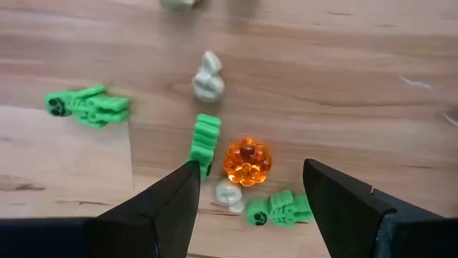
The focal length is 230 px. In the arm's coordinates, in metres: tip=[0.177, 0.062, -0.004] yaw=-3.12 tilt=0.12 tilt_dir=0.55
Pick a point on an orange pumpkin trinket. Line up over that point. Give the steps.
Orange pumpkin trinket: at (246, 161)
Where the gripper would land: (255, 168)
Error right in the image ≈ -0.004 m
Error up in the image ≈ 0.004 m
Image right, in the arm's axes = (cos(yaw), sin(yaw)) = (cos(-3.12), sin(-3.12)) = (-1.000, -0.022)
Image up, in the arm's axes = (-sin(yaw), cos(yaw)) = (0.022, -1.000)
Move = error right × image right + error up × image up = -0.004 × (-1.000, -0.022) + 0.004 × (0.022, -1.000) = (0.004, -0.004) m
New position = tip + move = (0.177, 0.062) + (0.004, -0.004) = (0.181, 0.058) m
Length of the move = √(0.004² + (-0.004)²) = 0.006 m
Lined up before moving (within 0.02 m)? 0.006 < 0.02, so yes
